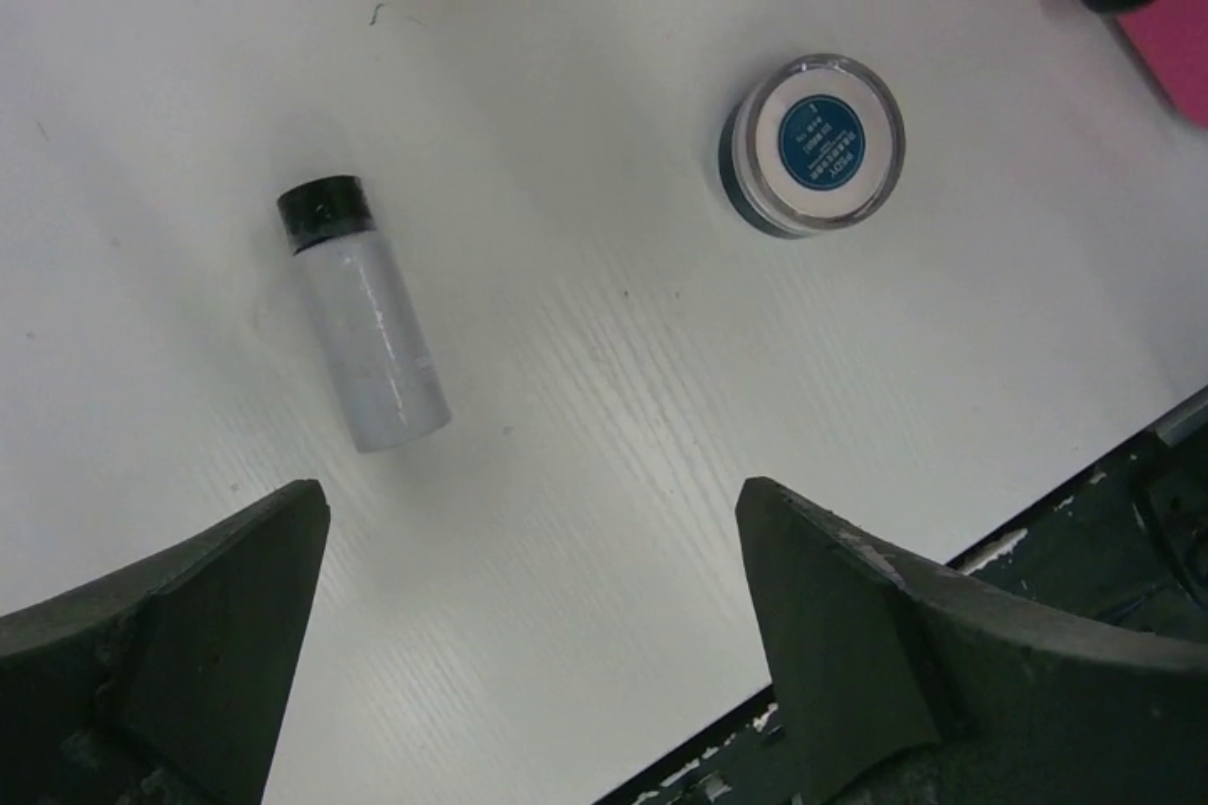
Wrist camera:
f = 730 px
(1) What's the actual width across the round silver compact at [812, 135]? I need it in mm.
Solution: 70 mm
